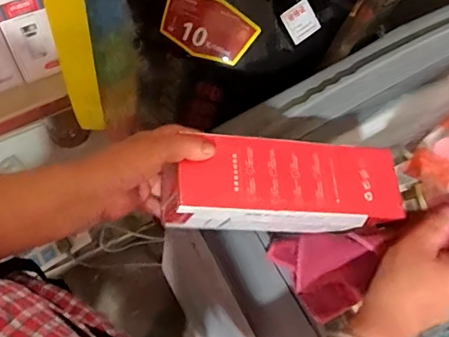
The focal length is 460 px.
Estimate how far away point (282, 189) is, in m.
0.392
